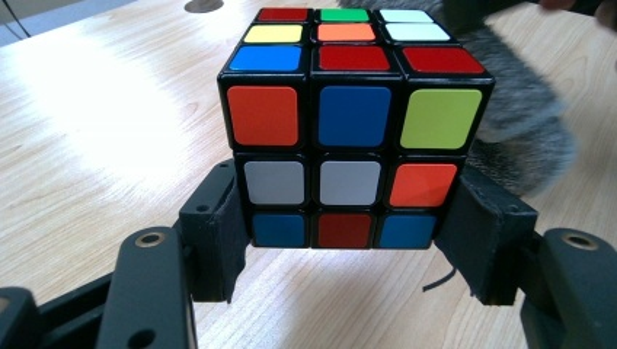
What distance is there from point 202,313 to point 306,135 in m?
0.121

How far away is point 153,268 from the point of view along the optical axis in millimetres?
58

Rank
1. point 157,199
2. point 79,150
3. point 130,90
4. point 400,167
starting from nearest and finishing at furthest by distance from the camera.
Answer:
point 400,167
point 157,199
point 79,150
point 130,90

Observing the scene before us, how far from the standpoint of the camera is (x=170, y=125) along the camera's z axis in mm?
243

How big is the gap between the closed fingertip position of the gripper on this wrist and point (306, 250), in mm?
74

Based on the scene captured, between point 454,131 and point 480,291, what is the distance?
37 millimetres

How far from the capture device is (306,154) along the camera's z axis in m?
0.076

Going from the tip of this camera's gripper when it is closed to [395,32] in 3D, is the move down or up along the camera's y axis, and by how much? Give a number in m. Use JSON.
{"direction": "up", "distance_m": 0.037}

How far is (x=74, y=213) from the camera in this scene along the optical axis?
0.629ft

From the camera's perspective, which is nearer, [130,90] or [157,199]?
[157,199]

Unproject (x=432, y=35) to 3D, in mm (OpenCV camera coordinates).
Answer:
(31, -34, 77)

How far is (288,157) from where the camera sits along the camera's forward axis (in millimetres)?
76

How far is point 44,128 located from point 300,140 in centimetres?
26.8

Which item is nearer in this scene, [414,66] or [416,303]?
[414,66]

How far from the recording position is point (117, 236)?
0.592 ft

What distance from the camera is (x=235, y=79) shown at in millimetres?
64

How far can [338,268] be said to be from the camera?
0.166 meters

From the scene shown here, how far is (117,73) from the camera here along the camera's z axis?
0.967ft

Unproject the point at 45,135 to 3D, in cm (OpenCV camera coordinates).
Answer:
(-20.0, -3.0, 23.9)

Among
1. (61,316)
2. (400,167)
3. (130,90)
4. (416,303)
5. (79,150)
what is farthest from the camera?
(130,90)

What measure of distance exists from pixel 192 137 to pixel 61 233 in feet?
0.325

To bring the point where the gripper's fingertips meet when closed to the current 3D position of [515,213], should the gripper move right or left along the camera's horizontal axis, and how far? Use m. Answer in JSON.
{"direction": "right", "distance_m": 0.034}

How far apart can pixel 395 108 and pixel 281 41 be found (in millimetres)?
31

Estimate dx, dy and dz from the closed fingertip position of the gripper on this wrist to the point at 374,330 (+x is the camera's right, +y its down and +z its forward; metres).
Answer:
(0.021, 0.070, 0.034)

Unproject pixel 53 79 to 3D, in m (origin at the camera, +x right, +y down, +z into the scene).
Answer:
(-0.237, -0.089, 0.291)

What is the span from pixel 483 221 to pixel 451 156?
0.054 ft

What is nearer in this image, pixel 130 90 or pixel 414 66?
pixel 414 66
